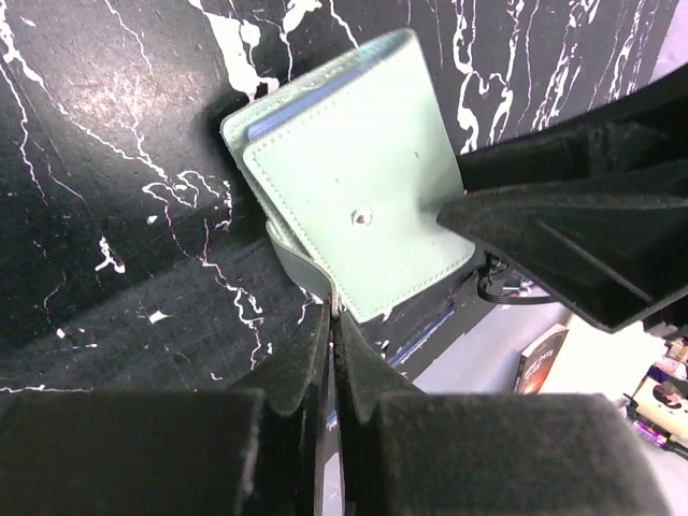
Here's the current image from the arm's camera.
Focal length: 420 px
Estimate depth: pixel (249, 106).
5.8 inches

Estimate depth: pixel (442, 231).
7.4 inches

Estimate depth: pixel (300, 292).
8.9 inches

